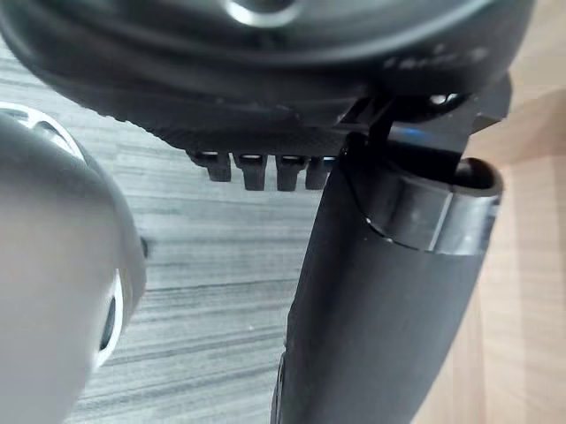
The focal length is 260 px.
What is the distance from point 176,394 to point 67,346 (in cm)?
53.5

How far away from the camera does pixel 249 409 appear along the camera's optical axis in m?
0.591

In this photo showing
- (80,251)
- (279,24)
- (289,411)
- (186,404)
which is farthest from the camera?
(186,404)

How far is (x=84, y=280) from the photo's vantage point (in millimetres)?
114

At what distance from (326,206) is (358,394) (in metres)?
0.039

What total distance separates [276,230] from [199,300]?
23.0cm

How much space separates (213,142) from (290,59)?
54 millimetres

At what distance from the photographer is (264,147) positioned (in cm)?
9.2

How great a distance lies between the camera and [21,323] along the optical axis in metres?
0.085

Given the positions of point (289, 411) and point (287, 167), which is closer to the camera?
point (289, 411)

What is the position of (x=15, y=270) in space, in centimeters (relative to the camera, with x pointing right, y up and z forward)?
(-8.7, -1.4, 8.2)

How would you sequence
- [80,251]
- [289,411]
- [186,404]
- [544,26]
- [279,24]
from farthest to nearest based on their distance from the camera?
[186,404], [544,26], [80,251], [289,411], [279,24]

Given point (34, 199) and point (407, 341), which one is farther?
point (34, 199)

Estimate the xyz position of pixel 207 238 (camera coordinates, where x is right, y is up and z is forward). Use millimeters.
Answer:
(-189, -26, 577)

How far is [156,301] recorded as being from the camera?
53.3 centimetres

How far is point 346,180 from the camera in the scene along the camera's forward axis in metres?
0.049

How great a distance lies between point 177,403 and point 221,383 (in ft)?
0.291

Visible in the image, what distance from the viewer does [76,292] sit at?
110 millimetres

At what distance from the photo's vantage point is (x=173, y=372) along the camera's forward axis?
53.7 cm

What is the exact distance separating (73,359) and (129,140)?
529mm

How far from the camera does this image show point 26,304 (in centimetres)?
8.6

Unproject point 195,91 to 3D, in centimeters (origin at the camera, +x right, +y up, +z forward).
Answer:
(-1.7, 2.3, 4.5)
